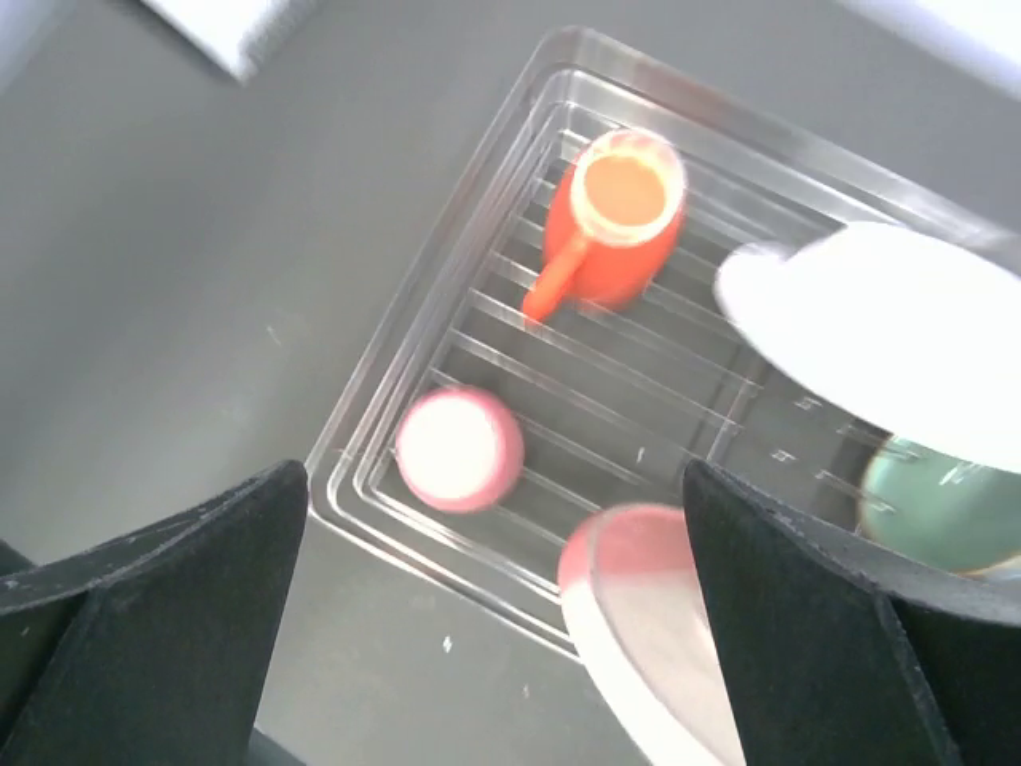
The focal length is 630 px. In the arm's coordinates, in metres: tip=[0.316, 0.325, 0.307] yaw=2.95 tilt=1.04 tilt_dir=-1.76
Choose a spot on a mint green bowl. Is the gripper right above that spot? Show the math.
Mint green bowl: at (942, 508)
Where the gripper would land: (499, 484)
Gap right in the image ≈ 0.260 m
Gap up in the image ≈ -0.013 m
Image right, in the arm's axes = (cos(yaw), sin(yaw)) = (cos(2.95), sin(2.95)) = (-0.982, 0.190)
Image up, in the arm's axes = (-sin(yaw), cos(yaw)) = (-0.190, -0.982)
Move = gap right * image right + gap up * image up = 0.260 * (-0.982, 0.190) + (-0.013) * (-0.190, -0.982) = (-0.253, 0.062) m
Goal = tip + move = (0.316, 0.325) + (-0.253, 0.062) = (0.063, 0.387) m
Distance to move = sqrt((-0.253)^2 + 0.062^2) = 0.260 m
Lined up (within 0.02 m)? 0.260 >= 0.02, so no
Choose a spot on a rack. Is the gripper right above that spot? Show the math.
Rack: at (375, 418)
Where the gripper would land: (499, 484)
Gap right in the image ≈ -0.091 m
Gap up in the image ≈ 0.049 m
Image right, in the arm's axes = (cos(yaw), sin(yaw)) = (cos(2.95), sin(2.95)) = (-0.982, 0.190)
Image up, in the arm's axes = (-sin(yaw), cos(yaw)) = (-0.190, -0.982)
Move = gap right * image right + gap up * image up = -0.091 * (-0.982, 0.190) + 0.049 * (-0.190, -0.982) = (0.080, -0.065) m
Goal = tip + move = (0.316, 0.325) + (0.080, -0.065) = (0.396, 0.260) m
Distance to move = sqrt(0.080^2 + (-0.065)^2) = 0.103 m
Lined up (within 0.02 m)? 0.103 >= 0.02, so no
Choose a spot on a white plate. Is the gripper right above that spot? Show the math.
White plate: at (894, 327)
Where the gripper would land: (499, 484)
Gap right in the image ≈ 0.188 m
Gap up in the image ≈ 0.074 m
Image right, in the arm's axes = (cos(yaw), sin(yaw)) = (cos(2.95), sin(2.95)) = (-0.982, 0.190)
Image up, in the arm's axes = (-sin(yaw), cos(yaw)) = (-0.190, -0.982)
Move = gap right * image right + gap up * image up = 0.188 * (-0.982, 0.190) + 0.074 * (-0.190, -0.982) = (-0.199, -0.037) m
Goal = tip + move = (0.316, 0.325) + (-0.199, -0.037) = (0.117, 0.288) m
Distance to move = sqrt((-0.199)^2 + (-0.037)^2) = 0.202 m
Lined up (within 0.02 m)? 0.202 >= 0.02, so no
